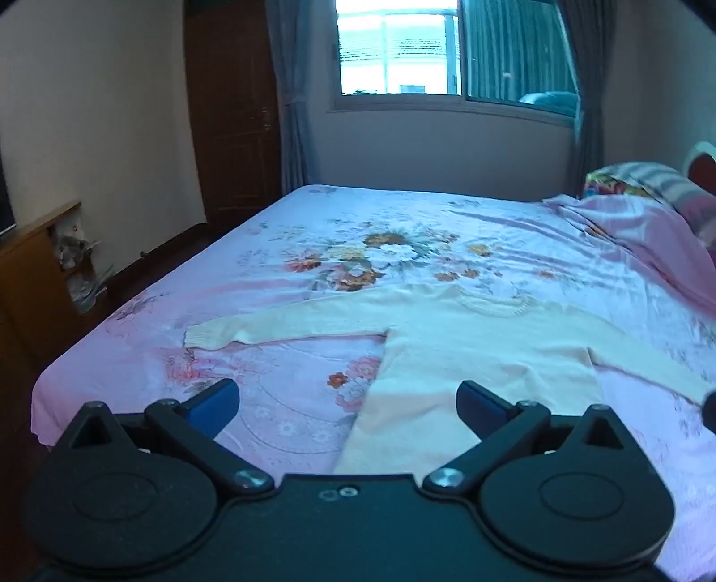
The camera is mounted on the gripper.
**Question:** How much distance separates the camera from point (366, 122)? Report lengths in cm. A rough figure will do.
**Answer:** Roughly 196 cm from the viewpoint.

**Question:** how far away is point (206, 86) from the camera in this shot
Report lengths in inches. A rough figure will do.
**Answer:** Roughly 82 in from the viewpoint.

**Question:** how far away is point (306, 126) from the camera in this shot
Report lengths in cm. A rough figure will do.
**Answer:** 198 cm or so.

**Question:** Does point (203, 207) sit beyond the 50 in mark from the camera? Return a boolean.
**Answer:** true

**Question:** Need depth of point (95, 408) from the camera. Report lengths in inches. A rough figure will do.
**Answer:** That's 3 in.

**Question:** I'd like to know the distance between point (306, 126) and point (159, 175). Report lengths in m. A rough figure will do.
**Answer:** About 1.29 m.

